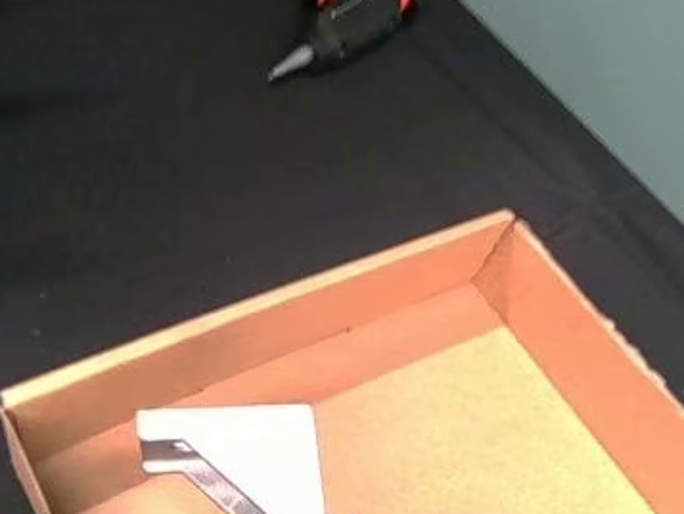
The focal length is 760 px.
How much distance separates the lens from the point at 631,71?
71.2cm

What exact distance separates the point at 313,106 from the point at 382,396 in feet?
0.522

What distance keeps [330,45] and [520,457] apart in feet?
0.710

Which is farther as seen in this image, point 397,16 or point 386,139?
point 397,16

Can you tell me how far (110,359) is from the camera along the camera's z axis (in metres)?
0.215

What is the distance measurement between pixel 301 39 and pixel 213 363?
0.201m

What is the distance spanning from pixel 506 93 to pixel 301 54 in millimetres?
120

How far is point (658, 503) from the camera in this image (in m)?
0.283

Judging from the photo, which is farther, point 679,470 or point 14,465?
point 679,470

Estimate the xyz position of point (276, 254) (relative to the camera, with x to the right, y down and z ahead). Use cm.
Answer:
(-2.7, -0.1, 31.2)

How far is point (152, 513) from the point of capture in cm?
22.9

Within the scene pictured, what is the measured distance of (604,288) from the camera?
35.2 cm

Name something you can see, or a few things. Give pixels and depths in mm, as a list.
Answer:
- box (255, 321): 246 mm
- angle iron (246, 463): 150 mm

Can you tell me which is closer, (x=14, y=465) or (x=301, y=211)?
(x=14, y=465)

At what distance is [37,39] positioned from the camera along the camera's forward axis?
35.0 cm

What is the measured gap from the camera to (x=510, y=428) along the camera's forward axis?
0.949ft

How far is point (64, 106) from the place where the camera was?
0.327m

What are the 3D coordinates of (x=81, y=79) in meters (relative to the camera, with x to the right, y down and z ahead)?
(-0.121, -0.082, 0.341)
